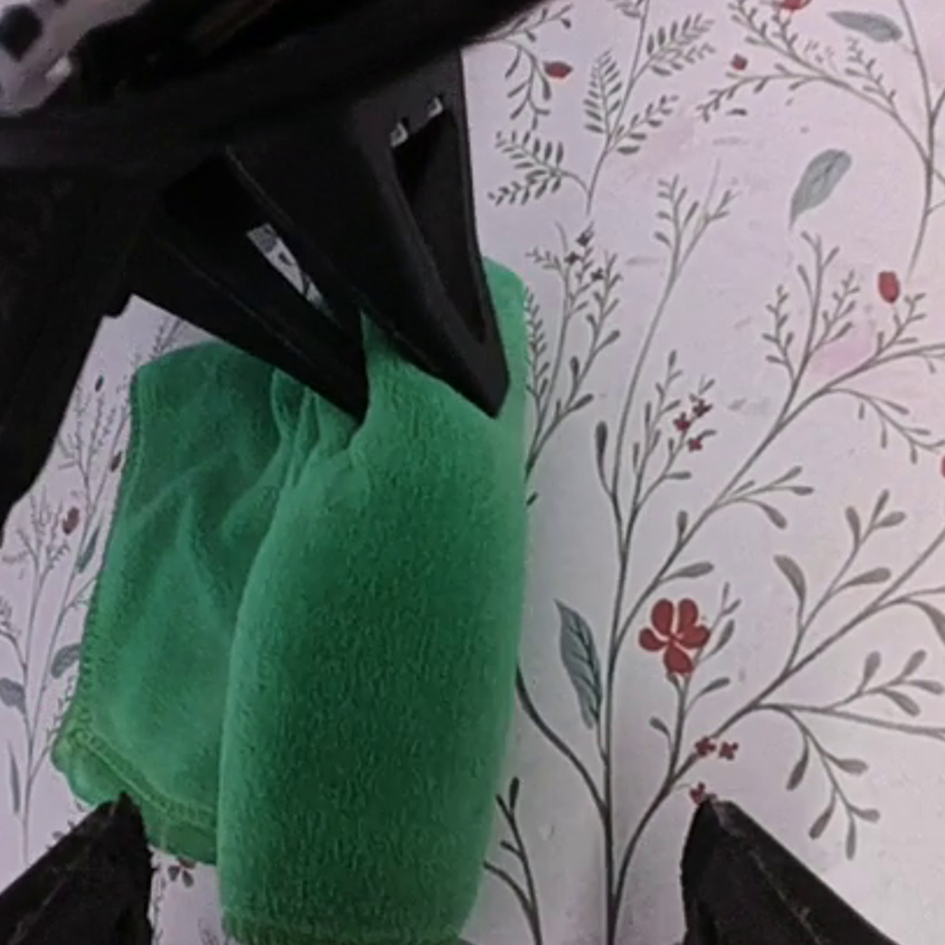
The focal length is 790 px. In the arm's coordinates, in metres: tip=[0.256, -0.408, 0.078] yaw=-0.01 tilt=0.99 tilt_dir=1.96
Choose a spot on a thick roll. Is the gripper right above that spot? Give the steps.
Thick roll: pixel (378, 645)
Where the gripper would land: (598, 821)
Error right in the image ≈ -0.022 m
Error up in the image ≈ 0.034 m
Image right, in the arm's axes = (cos(yaw), sin(yaw)) = (cos(-0.01), sin(-0.01)) = (1.000, -0.010)
Image up, in the arm's axes = (-sin(yaw), cos(yaw)) = (0.010, 1.000)
Move = error right × image right + error up × image up = -0.022 × (1.000, -0.010) + 0.034 × (0.010, 1.000) = (-0.022, 0.034) m
New position = tip + move = (0.256, -0.408) + (-0.022, 0.034) = (0.234, -0.374) m
Length of the move = √((-0.022)² + 0.034²) = 0.040 m
Lined up (within 0.02 m)? 0.040 ≥ 0.02, so no
